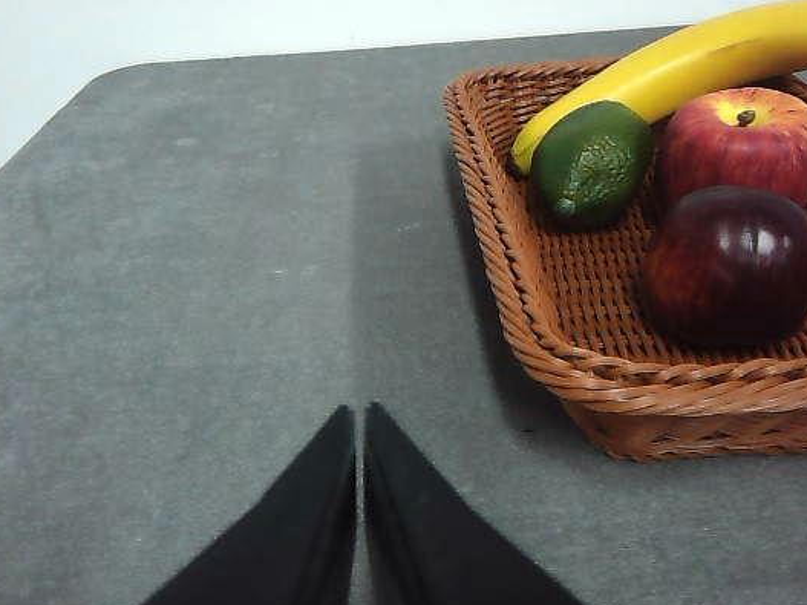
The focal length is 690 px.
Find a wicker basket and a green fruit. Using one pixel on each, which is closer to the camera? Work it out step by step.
Wicker basket: pixel (646, 395), depth ≈ 20.4 cm
Green fruit: pixel (591, 158), depth ≈ 33.9 cm
Depths: 20.4 < 33.9
Closer to the camera: wicker basket
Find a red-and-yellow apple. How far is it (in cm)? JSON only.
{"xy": [749, 135], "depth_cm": 30.6}
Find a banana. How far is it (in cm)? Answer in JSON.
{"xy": [763, 42], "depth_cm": 36.8}
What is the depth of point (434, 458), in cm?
26.2
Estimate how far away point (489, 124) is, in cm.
43.3
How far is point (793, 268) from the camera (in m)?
0.251
